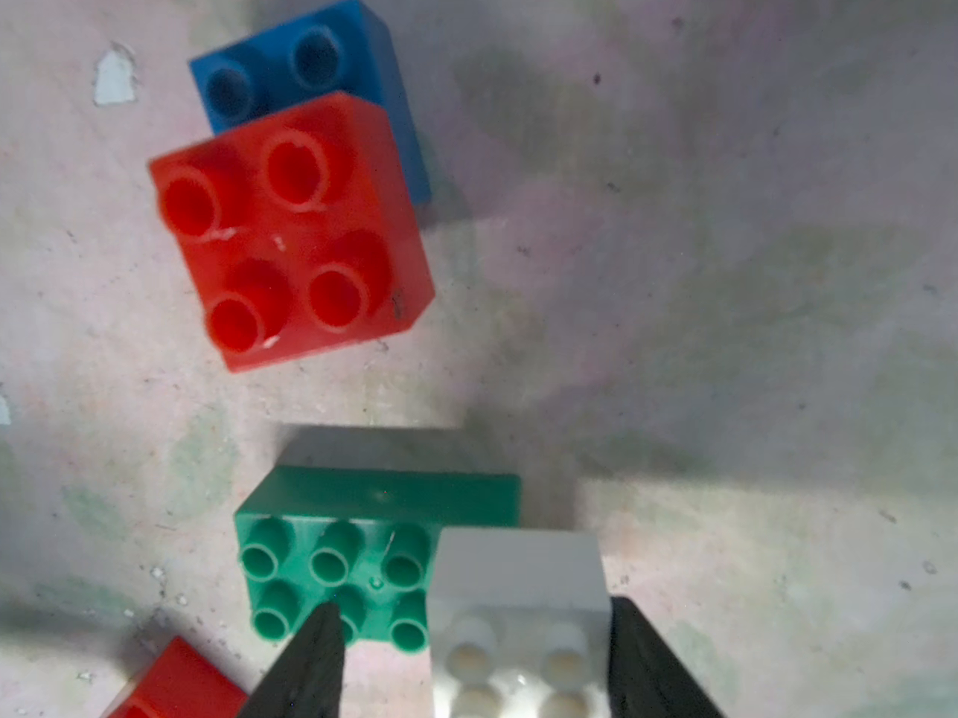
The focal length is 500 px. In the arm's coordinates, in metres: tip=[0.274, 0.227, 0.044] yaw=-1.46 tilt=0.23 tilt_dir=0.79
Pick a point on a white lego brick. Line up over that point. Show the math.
White lego brick: at (516, 604)
Going straight down, the gripper lands at: (461, 613)
Error right in the image: about 0.010 m
Error up in the image: about 0.011 m
Image right, in the arm's axes = (cos(yaw), sin(yaw)) = (cos(-1.46), sin(-1.46)) = (0.111, -0.994)
Image up, in the arm's axes = (-sin(yaw), cos(yaw)) = (0.994, 0.111)
Move = error right * image right + error up * image up = 0.010 * (0.111, -0.994) + 0.011 * (0.994, 0.111) = (0.012, -0.009) m
New position = tip + move = (0.274, 0.227) + (0.012, -0.009) = (0.286, 0.218) m
Distance to move = sqrt(0.012^2 + (-0.009)^2) = 0.015 m
Lined up before moving (within 0.02 m)? 0.015 < 0.02, so yes
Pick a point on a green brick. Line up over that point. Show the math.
Green brick: at (337, 533)
Going straight down, the gripper lands at: (461, 613)
Error right in the image: about -0.028 m
Error up in the image: about 0.006 m
Image right, in the arm's axes = (cos(yaw), sin(yaw)) = (cos(-1.46), sin(-1.46)) = (0.111, -0.994)
Image up, in the arm's axes = (-sin(yaw), cos(yaw)) = (0.994, 0.111)
Move = error right * image right + error up * image up = -0.028 * (0.111, -0.994) + 0.006 * (0.994, 0.111) = (0.003, 0.028) m
New position = tip + move = (0.274, 0.227) + (0.003, 0.028) = (0.277, 0.255) m
Distance to move = sqrt(0.003^2 + 0.028^2) = 0.028 m
Lined up before moving (within 0.02 m)? 0.028 >= 0.02, so no
